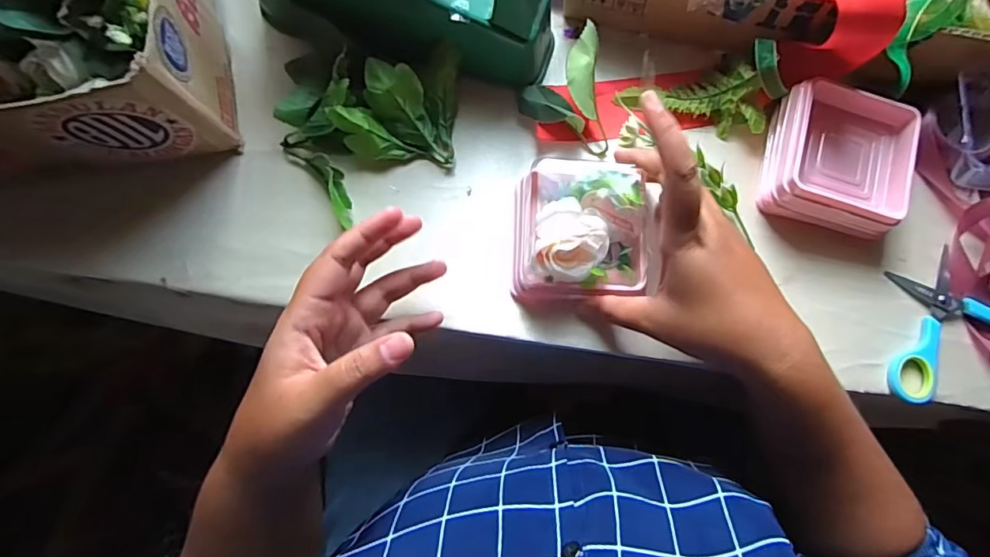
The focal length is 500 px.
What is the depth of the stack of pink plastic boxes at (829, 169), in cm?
35.5
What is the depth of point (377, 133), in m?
0.33
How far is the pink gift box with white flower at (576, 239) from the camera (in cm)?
33.3
